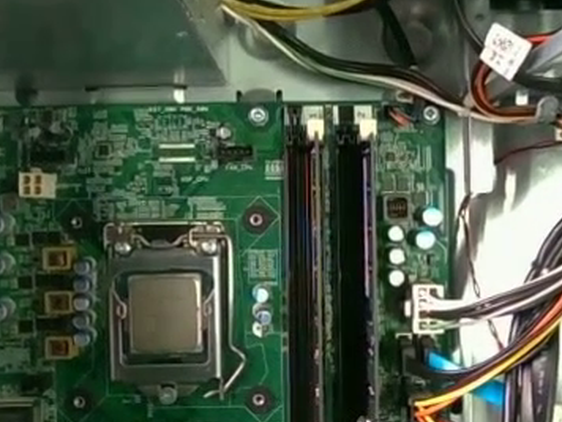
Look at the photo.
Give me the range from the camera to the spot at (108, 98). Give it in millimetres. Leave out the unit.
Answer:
271
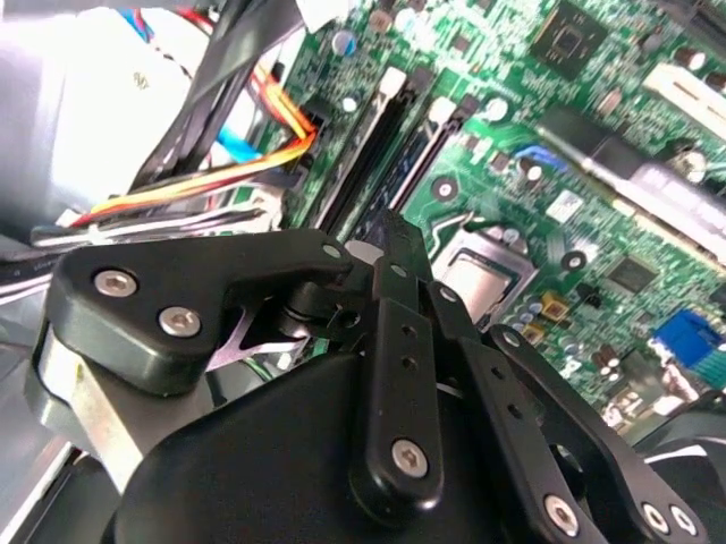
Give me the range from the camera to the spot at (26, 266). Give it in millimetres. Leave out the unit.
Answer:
152
